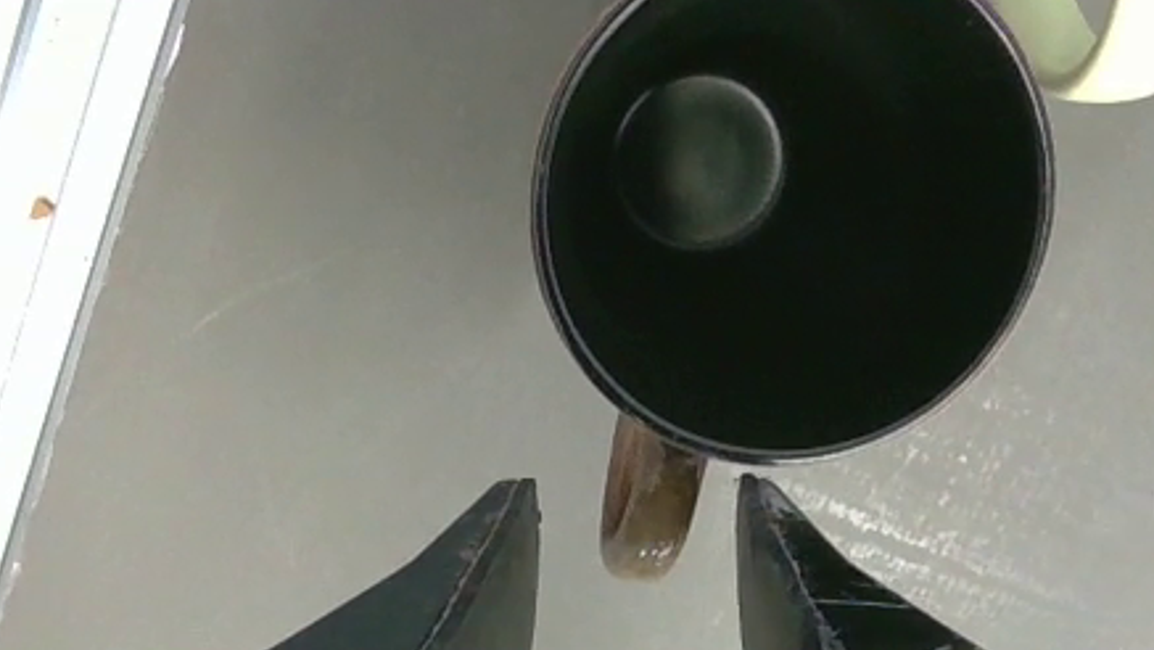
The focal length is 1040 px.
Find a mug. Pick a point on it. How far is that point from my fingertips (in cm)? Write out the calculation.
Where the fingertips would meet: pixel (632, 507), depth ≈ 14.9 cm
Mug: pixel (790, 202), depth ≈ 20.1 cm
Ahead = object depth - fingertip depth = 20.1 - 14.9 = 5.2 cm
Right of the fingertips ≈ 3.1 cm
Down from the fingertips ≈ -5.3 cm
Straight-line distance = √(ahead² + right² + down²) = √(5.2² + 3.1² + (-5.3)²) = 8.0 cm
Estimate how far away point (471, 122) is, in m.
0.204
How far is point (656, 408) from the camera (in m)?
0.134
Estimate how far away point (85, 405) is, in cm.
21.4
